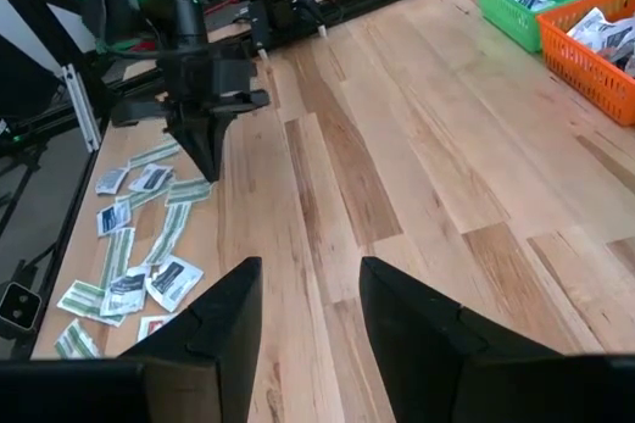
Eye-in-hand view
Q1. Suppose the planner flips the frame vertically. Which side, left or right, holds the green-and-white strip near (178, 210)?
A1. left

Q2. Moving the green-and-white strip which way, left or right, would make it less off-centre in the picture?
A2. right

